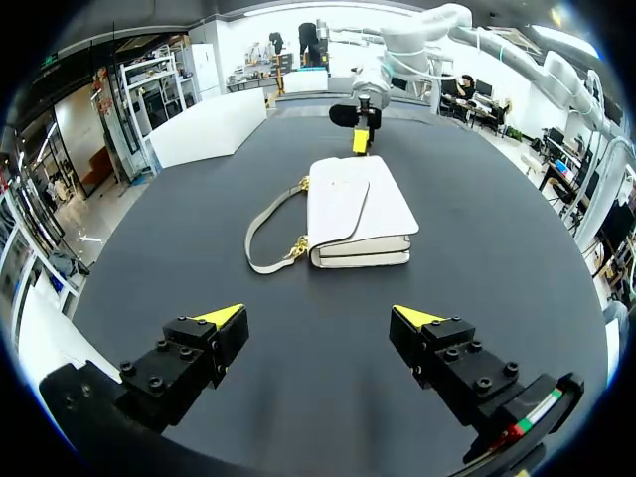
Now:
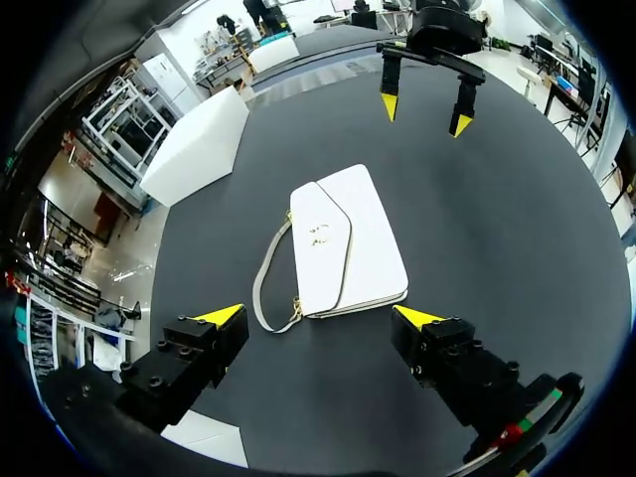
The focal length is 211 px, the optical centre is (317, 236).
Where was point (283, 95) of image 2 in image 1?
[301, 114]
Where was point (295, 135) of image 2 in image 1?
[300, 143]
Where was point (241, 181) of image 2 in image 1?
[241, 164]
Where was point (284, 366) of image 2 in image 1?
hidden
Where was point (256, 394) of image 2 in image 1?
hidden
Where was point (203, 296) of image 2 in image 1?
[161, 243]
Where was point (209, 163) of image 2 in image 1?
[217, 139]
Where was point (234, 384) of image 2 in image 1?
[153, 334]
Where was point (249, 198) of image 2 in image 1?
[241, 176]
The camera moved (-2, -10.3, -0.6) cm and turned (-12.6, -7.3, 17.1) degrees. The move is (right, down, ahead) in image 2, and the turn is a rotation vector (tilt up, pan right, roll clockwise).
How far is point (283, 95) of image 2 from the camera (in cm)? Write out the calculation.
In image 1: (301, 114)
Lens distortion: too large to triangulate
Estimated depth ≈ 68.6 cm
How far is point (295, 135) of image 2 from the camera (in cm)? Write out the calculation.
In image 1: (300, 143)
Lens distortion: too large to triangulate
Estimated depth ≈ 50.9 cm
